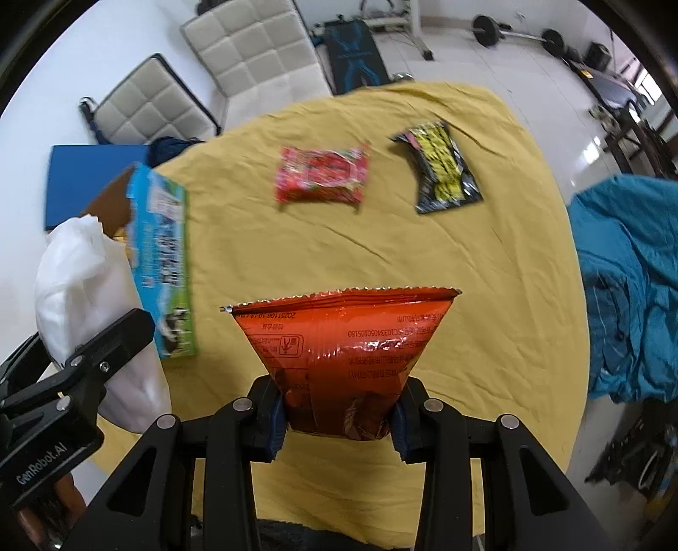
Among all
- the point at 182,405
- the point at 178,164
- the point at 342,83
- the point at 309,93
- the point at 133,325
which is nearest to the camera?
the point at 133,325

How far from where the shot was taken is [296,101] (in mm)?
704

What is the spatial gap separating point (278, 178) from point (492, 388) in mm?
339

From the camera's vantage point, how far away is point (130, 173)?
9.87 inches

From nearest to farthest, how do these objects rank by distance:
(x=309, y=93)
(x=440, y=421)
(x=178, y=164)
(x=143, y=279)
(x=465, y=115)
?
1. (x=440, y=421)
2. (x=143, y=279)
3. (x=465, y=115)
4. (x=178, y=164)
5. (x=309, y=93)

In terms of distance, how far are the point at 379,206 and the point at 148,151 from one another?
0.955m

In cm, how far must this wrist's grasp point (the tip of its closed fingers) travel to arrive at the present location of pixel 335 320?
5.5

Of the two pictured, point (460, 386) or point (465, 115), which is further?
point (465, 115)

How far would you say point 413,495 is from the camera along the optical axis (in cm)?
23.0

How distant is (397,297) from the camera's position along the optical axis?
8.2 centimetres

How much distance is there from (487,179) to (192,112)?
955 mm

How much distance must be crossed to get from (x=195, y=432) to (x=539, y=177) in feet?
1.293

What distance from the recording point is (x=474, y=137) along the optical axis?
26.0 centimetres

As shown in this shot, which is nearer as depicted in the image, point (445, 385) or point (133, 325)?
point (133, 325)

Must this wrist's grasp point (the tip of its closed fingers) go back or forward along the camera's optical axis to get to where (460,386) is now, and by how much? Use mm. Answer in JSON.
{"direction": "forward", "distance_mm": 107}

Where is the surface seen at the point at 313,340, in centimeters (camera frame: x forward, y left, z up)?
(7.9, 0.6, -1.6)

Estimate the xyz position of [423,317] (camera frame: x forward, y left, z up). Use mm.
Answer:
(77, -28, -9)

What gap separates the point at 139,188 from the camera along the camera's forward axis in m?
0.234

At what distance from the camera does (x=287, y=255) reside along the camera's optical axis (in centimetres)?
30.1

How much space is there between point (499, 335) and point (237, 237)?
12.96 inches

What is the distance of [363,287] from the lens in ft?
0.905

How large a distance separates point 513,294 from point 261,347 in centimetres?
26.2

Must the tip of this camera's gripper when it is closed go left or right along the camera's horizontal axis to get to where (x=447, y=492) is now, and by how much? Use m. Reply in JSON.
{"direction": "right", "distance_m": 0.024}

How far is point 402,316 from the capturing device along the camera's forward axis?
78 millimetres

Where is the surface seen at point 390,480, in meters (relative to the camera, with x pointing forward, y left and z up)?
(0.240, -0.065, -0.224)

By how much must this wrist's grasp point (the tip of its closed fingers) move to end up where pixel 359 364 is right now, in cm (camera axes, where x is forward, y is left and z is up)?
(-5.3, -0.6, 1.3)
